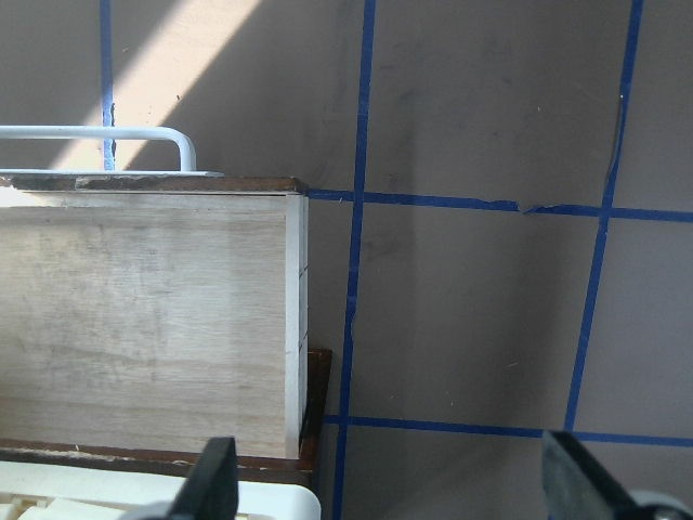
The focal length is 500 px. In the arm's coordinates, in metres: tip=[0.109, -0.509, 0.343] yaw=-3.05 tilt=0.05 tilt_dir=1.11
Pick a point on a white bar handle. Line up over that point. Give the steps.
White bar handle: pixel (8, 132)
Where the gripper would land: (372, 269)
Gap right in the image ≈ -0.248 m
Gap up in the image ≈ 0.124 m
Image right, in the arm's axes = (cos(yaw), sin(yaw)) = (cos(-3.05), sin(-3.05)) = (-0.996, -0.091)
Image up, in the arm's axes = (-sin(yaw), cos(yaw)) = (0.091, -0.996)
Move = gap right × image right + gap up × image up = -0.248 × (-0.996, -0.091) + 0.124 × (0.091, -0.996) = (0.258, -0.101) m
New position = tip + move = (0.109, -0.509) + (0.258, -0.101) = (0.367, -0.610) m
Distance to move = √(0.258² + (-0.101)²) = 0.277 m
Lined up before the move (within 0.02 m)? 0.277 ≥ 0.02, so no
